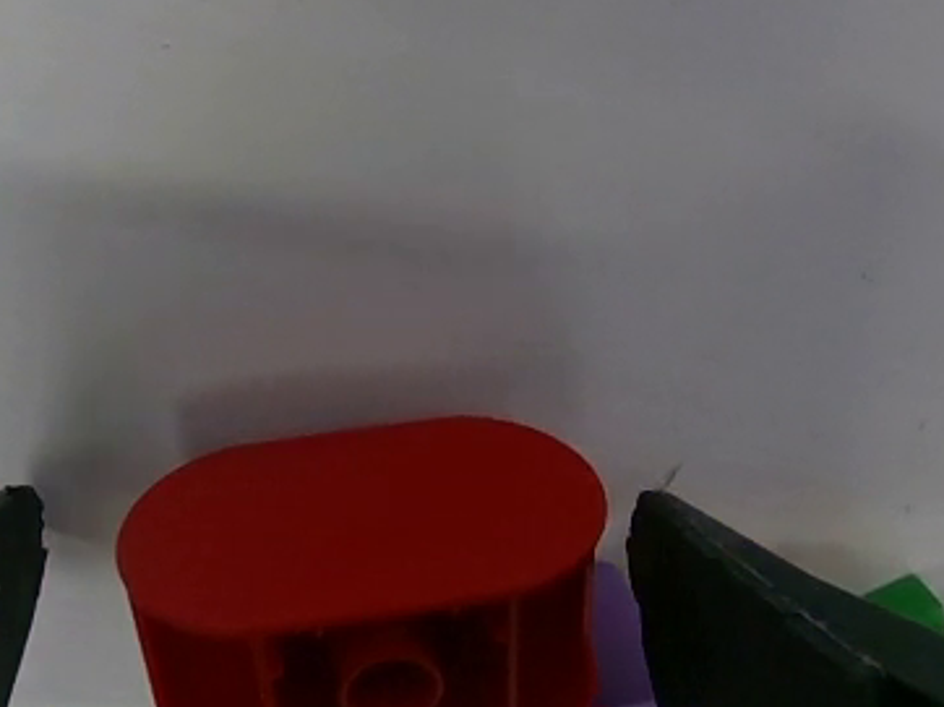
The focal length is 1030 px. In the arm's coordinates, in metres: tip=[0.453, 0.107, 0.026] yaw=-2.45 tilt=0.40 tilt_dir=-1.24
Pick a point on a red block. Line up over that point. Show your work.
Red block: pixel (361, 601)
Spot straight below the gripper: (330, 513)
Error right in the image ≈ 0.001 m
Error up in the image ≈ 0.009 m, after correcting for the viewing angle (in raw pixels, the point is below the landing spot)
Image right, in the arm's axes = (cos(yaw), sin(yaw)) = (cos(-2.45), sin(-2.45)) = (-0.770, -0.638)
Image up, in the arm's axes = (-sin(yaw), cos(yaw)) = (0.638, -0.770)
Move = error right × image right + error up × image up = 0.001 × (-0.770, -0.638) + 0.009 × (0.638, -0.770) = (0.005, -0.008) m
New position = tip + move = (0.453, 0.107) + (0.005, -0.008) = (0.458, 0.099) m
Distance to move = √(0.005² + (-0.008)²) = 0.009 m
Already lined up (within 0.02 m)? 0.009 < 0.02, so yes
